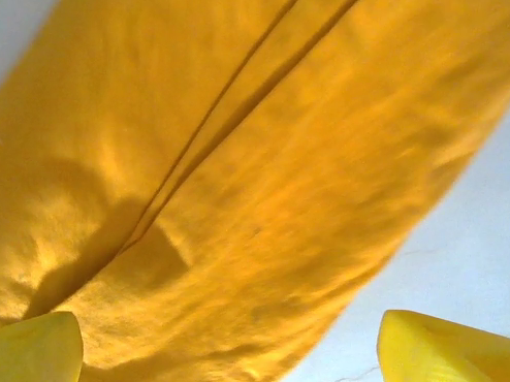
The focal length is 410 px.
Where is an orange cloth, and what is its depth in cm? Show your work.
Location: (236, 114)
Edges: (53, 14), (381, 265)
Span in pixels = sqrt((381 - 53)^2 + (265 - 14)^2) = 413 px
Physical span: about 18.3 cm
Depth = focal length * physical span / span in pixels = 410 * 18.3 / 413 = 18.2 cm
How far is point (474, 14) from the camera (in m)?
0.18
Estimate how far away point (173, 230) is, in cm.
17.1
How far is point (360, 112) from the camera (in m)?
0.18
